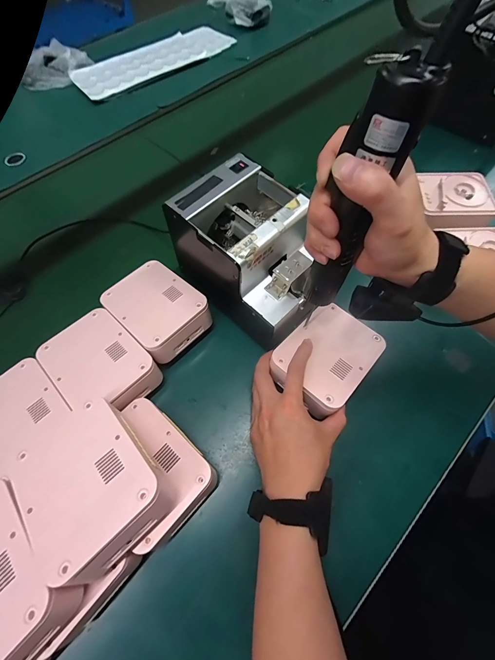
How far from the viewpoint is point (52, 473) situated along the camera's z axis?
0.27 meters

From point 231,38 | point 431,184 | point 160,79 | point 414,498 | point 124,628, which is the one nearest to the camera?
point 124,628

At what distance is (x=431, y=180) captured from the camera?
1.665 feet

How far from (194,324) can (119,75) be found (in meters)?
0.74

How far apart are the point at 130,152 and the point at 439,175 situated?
0.76 meters

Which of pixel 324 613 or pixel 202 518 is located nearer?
pixel 324 613

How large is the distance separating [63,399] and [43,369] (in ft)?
0.18

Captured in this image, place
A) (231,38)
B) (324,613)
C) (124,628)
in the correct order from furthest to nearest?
(231,38) → (124,628) → (324,613)

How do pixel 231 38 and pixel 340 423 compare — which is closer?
pixel 340 423

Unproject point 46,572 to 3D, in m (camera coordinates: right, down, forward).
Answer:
(-0.146, 0.175, 0.220)

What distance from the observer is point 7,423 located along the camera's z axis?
0.32 metres

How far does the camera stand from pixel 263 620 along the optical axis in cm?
25.1

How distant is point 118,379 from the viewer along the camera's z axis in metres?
0.34

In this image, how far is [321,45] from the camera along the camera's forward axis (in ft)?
2.82

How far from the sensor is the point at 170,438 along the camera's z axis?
0.32m

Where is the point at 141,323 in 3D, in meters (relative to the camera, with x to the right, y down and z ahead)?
(-0.133, -0.008, 0.381)

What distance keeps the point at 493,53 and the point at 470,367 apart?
0.54 metres

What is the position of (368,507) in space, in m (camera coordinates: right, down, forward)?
(0.139, 0.205, 0.350)

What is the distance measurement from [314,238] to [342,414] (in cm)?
20.7

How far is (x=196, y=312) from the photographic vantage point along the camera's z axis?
382 millimetres

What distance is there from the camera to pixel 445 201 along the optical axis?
0.49 meters

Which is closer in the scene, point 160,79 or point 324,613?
point 324,613

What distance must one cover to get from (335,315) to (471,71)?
0.53 meters
